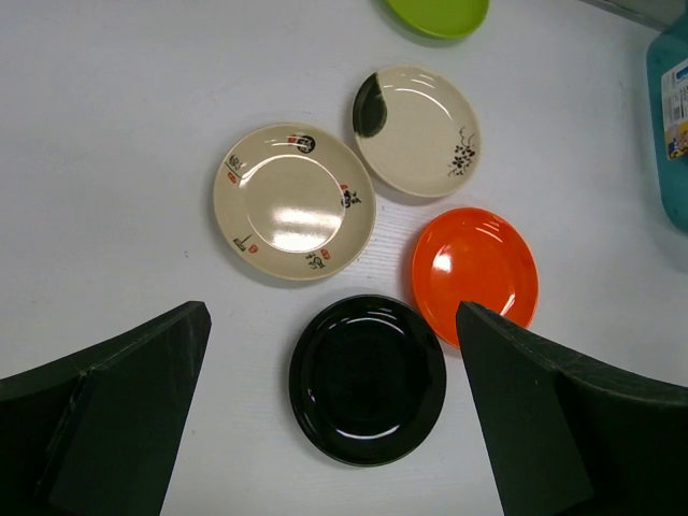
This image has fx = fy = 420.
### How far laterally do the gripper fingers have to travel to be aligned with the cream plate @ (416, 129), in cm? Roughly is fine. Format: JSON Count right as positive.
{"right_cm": 8}

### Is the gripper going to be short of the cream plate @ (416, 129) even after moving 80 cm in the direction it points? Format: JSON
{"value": false}

